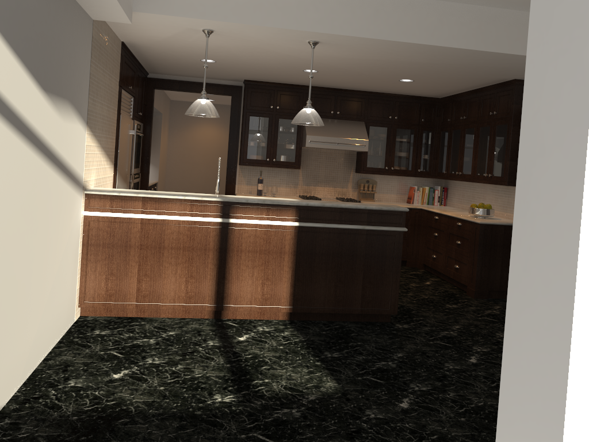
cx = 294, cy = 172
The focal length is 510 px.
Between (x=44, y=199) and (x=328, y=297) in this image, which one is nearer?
(x=44, y=199)

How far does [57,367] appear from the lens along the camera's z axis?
3.32 metres

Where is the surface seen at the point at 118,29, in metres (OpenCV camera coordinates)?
(-1.69, -1.37, 4.86)

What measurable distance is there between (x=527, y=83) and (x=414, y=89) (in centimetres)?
661

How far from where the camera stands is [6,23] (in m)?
2.49

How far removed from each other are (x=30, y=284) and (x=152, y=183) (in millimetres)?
5696

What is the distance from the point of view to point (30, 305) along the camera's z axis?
3109mm

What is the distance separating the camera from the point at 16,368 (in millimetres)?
2945

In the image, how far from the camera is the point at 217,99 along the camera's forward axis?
33.5 ft

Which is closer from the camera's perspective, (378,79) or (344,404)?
(344,404)

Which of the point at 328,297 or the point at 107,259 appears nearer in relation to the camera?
the point at 107,259

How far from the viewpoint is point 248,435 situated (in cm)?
266

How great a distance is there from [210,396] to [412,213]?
5.08 metres

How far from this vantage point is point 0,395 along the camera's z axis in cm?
273

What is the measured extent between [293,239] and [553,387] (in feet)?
12.7

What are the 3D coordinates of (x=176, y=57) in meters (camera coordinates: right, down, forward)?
(-1.41, -1.38, 6.09)

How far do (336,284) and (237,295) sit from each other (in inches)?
35.3

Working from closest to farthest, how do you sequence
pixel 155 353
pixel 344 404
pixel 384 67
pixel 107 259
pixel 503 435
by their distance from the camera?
pixel 503 435
pixel 344 404
pixel 155 353
pixel 107 259
pixel 384 67

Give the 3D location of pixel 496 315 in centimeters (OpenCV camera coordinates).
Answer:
(210, 148, 530)

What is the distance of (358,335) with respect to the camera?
436 cm

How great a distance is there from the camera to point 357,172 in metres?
7.91

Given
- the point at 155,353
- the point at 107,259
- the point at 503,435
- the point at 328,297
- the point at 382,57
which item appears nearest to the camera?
the point at 503,435

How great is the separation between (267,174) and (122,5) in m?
4.34
